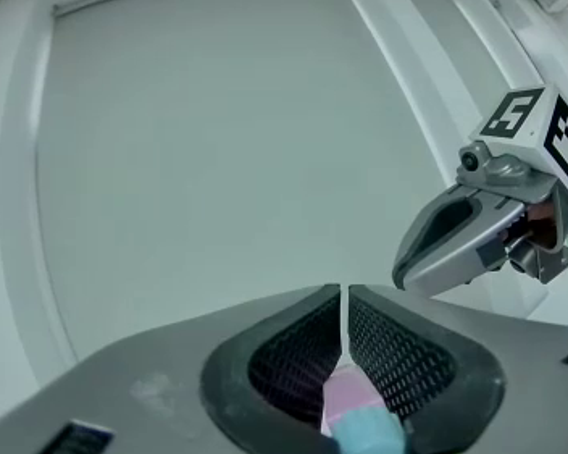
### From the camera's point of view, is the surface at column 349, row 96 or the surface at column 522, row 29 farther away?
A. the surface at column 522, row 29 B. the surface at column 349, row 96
A

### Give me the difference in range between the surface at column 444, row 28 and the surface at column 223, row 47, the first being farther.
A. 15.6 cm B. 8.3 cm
A

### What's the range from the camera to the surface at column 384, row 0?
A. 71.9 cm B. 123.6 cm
A

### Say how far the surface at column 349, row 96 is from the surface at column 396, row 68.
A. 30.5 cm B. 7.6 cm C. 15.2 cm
A

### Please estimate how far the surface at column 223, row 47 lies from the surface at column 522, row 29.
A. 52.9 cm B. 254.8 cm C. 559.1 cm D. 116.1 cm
B

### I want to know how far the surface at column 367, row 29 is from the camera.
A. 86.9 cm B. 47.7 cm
A

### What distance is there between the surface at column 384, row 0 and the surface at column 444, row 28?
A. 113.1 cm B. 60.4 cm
B

